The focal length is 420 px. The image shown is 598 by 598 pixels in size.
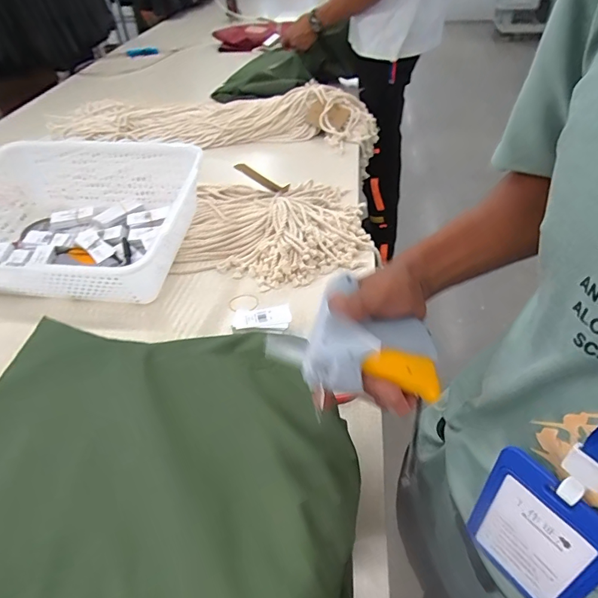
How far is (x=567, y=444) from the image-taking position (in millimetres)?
225

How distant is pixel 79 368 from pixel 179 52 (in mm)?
2033

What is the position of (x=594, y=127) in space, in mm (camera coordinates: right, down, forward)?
(140, -81, 199)

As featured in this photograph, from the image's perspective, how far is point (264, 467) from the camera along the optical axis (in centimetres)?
32.4

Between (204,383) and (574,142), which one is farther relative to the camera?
(204,383)

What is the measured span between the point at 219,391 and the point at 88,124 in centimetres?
117.6

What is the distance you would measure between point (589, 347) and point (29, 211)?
3.261ft

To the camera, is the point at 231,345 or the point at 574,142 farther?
the point at 231,345

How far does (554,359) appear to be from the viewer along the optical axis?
8.76 inches

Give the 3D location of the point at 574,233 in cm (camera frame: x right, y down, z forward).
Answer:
(13.5, -3.2, 20.4)

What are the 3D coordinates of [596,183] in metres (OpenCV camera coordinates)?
(0.134, -0.052, 0.189)

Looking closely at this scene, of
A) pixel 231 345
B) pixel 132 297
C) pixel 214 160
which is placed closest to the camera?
pixel 231 345

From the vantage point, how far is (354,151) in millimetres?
1126

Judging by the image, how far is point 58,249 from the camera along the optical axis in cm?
78.1

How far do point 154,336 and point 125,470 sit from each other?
13.70 inches

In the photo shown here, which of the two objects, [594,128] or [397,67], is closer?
[594,128]

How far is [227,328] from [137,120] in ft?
2.76

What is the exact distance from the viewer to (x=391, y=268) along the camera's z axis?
356mm

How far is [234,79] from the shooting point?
145.1cm

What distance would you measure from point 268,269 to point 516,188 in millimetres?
448

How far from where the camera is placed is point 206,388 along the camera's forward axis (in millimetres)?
401

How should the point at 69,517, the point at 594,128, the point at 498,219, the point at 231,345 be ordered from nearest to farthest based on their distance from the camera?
1. the point at 594,128
2. the point at 69,517
3. the point at 498,219
4. the point at 231,345

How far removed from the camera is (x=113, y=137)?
1.18m
